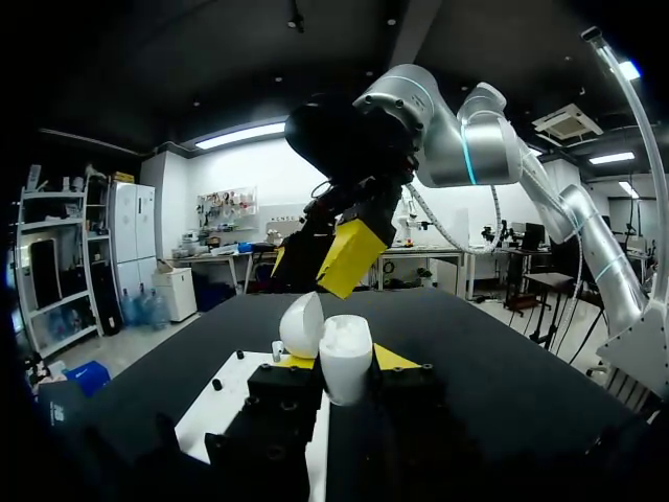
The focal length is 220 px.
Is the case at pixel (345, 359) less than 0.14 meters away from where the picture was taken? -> yep
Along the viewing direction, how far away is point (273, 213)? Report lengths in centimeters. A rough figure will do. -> 298 centimeters
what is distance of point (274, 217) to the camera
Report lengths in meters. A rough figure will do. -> 2.99 meters
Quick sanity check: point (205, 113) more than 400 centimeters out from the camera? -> nope
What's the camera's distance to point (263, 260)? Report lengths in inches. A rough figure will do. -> 102 inches
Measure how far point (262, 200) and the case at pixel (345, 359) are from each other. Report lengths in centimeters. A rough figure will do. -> 330 centimeters
